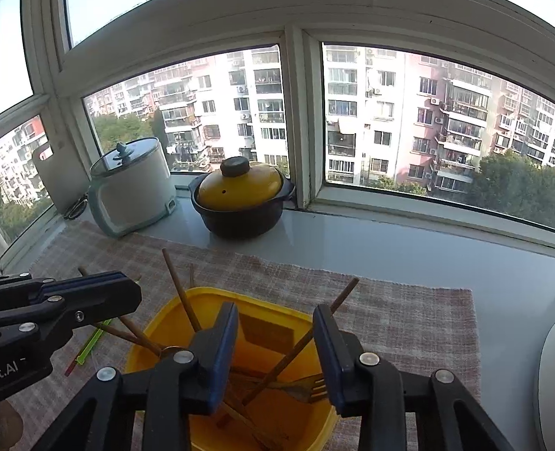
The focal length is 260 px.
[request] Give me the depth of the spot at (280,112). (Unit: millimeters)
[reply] Approximately 462 mm
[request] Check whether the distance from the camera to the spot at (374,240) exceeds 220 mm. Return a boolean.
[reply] True
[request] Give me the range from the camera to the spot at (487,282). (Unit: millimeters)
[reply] Approximately 322 mm
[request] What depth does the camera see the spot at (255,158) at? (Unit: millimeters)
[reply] Approximately 547 mm
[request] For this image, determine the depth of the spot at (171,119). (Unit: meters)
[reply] Approximately 0.542 m
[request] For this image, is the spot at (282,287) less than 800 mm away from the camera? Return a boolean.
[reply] True
